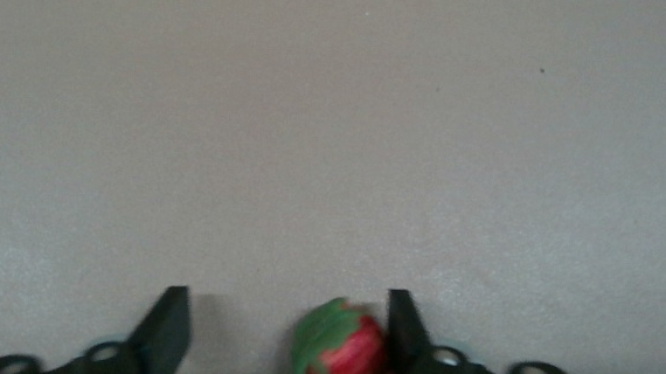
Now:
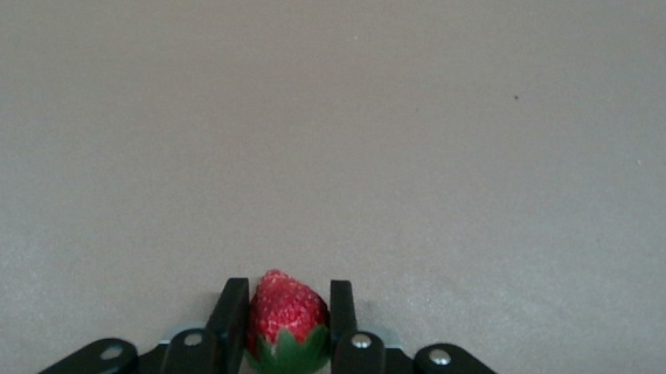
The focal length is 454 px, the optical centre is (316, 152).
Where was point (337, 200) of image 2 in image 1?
[357, 193]
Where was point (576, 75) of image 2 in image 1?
[606, 42]
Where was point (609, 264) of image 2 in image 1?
[648, 247]
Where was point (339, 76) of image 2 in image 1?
[352, 57]
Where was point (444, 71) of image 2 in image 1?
[464, 46]
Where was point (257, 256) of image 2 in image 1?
[276, 257]
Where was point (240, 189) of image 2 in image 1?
[253, 187]
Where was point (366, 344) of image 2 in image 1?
on the gripper
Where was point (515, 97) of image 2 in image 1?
[541, 70]
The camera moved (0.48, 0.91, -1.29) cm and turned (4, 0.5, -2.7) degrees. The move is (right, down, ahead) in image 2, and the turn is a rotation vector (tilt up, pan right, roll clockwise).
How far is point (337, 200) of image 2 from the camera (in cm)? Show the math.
In image 1: (357, 193)
Lens distortion: small
With the camera's turn undone = (357, 193) rotated by (-4, -0.5, 2.7) degrees = (351, 227)
Shift in y = 227 - 200 = 27 px
Pixels from centre = 227 - 152 = 75 px
Depth = (focal length × move down - pixels from centre × move ahead) / shift = (454 × 0.91 - 75 × (-1.29)) / 27 = (413.14 - (-96.75)) / 27 = 509.89 / 27 = 18.9 cm
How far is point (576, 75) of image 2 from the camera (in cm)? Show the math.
In image 1: (606, 42)
Lens distortion: small
With the camera's turn undone = (606, 42) rotated by (-4, -0.5, 2.7) degrees = (601, 89)
Shift in x = 601 - 576 = 25 px
Pixels from centre = 601 - 316 = 285 px
Depth = (focal length × move right - pixels from centre × move ahead) / shift = (454 × 0.48 - 285 × (-1.29)) / 25 = (217.92 - (-367.65)) / 25 = 585.57 / 25 = 23.4 cm
